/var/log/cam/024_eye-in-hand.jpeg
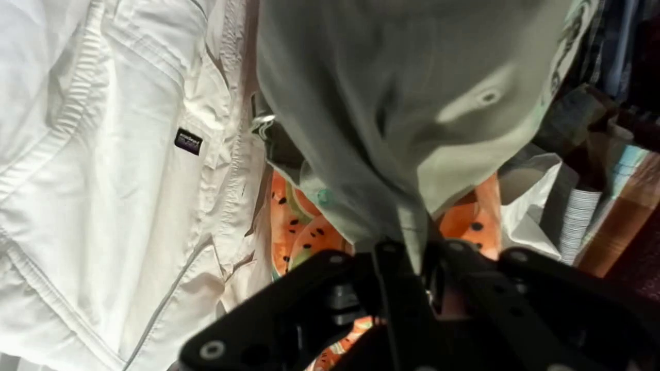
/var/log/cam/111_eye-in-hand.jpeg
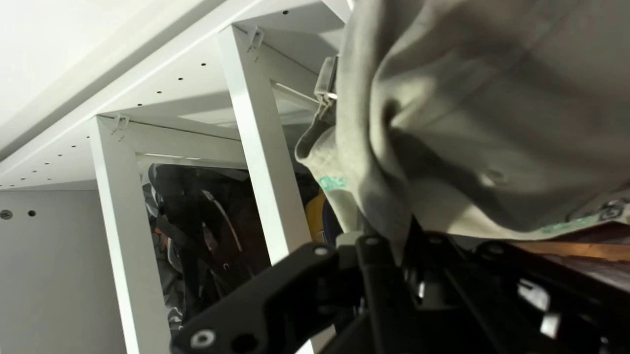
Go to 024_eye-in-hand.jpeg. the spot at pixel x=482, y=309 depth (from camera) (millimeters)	91
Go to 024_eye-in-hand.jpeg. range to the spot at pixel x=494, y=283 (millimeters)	99
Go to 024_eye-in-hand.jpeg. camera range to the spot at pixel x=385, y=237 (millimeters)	139
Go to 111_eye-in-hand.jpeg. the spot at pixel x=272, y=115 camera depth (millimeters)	301
